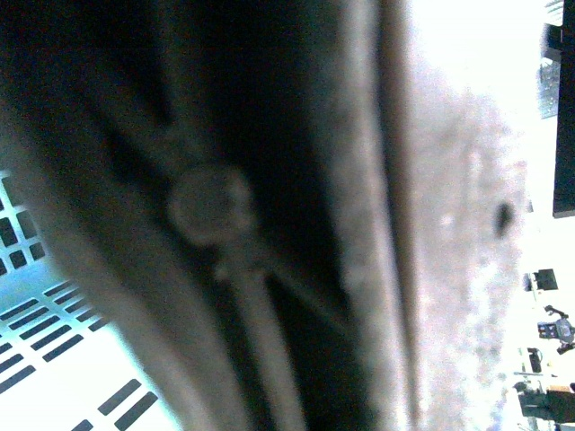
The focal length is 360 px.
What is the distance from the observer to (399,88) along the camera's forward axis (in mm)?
74

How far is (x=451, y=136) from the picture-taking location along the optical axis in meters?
0.082

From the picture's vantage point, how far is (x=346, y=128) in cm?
7.5

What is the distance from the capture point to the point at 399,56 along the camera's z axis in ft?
0.237
